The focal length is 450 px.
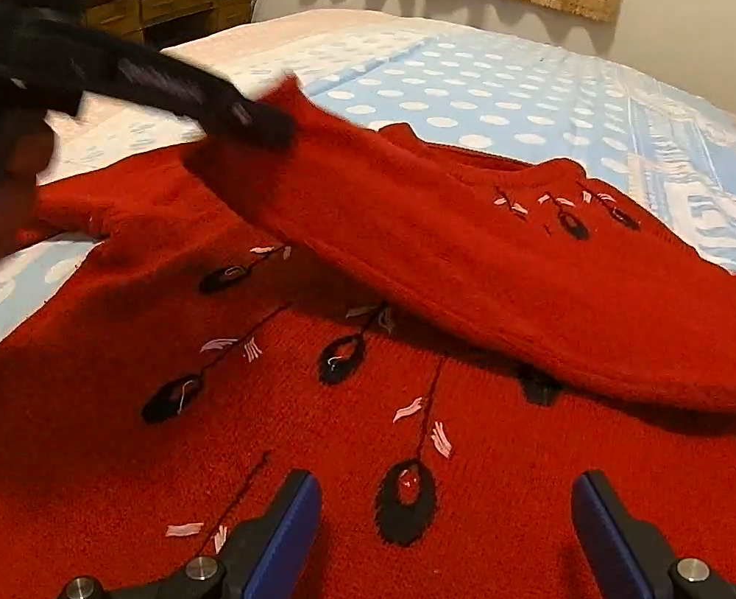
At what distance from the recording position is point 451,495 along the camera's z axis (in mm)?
130

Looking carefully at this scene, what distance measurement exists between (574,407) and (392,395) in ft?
0.235

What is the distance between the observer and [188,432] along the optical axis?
14.9 centimetres

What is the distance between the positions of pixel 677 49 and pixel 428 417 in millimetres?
2165

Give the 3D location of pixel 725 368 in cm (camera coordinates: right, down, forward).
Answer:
(16.0, 2.6, 15.7)

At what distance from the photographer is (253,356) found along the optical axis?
180 mm

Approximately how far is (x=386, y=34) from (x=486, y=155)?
595 mm

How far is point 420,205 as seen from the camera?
7.92 inches

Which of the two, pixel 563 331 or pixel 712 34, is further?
pixel 712 34

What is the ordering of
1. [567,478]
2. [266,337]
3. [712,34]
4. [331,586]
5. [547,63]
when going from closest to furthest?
1. [331,586]
2. [567,478]
3. [266,337]
4. [547,63]
5. [712,34]

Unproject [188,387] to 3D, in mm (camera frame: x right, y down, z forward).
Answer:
(-71, 32, 166)

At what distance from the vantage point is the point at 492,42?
0.903 metres

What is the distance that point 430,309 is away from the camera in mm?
184

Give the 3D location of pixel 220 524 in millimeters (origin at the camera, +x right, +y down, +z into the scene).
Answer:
(-47, 65, 120)

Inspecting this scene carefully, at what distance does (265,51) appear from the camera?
694 millimetres

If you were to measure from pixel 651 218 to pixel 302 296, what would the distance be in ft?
0.862

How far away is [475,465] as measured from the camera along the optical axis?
14.0 centimetres

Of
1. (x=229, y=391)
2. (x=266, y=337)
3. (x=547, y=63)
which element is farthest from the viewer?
(x=547, y=63)

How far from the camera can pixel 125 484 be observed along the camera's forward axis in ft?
0.422

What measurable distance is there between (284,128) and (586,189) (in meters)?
0.240

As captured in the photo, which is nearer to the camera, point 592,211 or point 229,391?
point 229,391

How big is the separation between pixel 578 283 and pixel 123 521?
221mm
